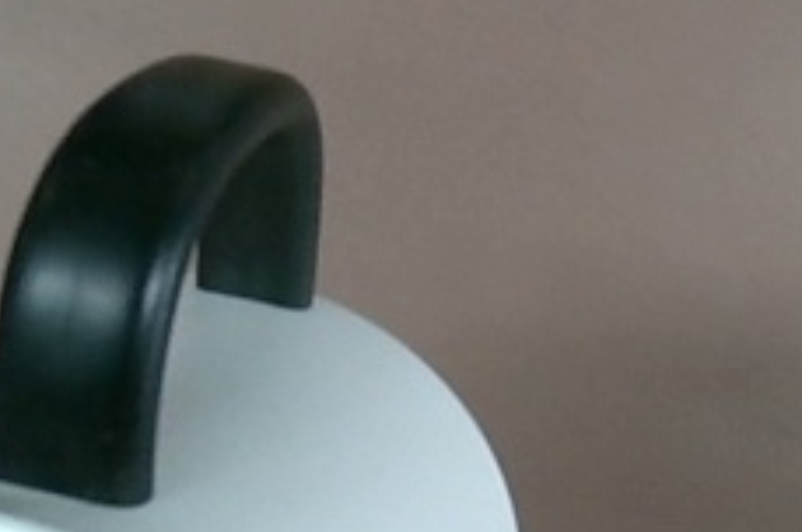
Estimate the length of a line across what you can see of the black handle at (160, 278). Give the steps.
True size: about 4.8 cm
Edge pixels: (107, 501), (212, 62)
Size in the image = sqrt((212 - 107)^2 + (501 - 62)^2) = 451 px
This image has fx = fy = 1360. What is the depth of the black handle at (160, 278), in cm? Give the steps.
Depth = focal length * true size / size in the image = 1360 * 4.8 / 451 = 14.5 cm
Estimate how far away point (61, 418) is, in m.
0.129
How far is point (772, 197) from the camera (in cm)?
49.4
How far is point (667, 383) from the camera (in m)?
0.493
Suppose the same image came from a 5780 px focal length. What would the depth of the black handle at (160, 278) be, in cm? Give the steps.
Depth = focal length * true size / size in the image = 5780 * 4.8 / 451 = 61.5 cm
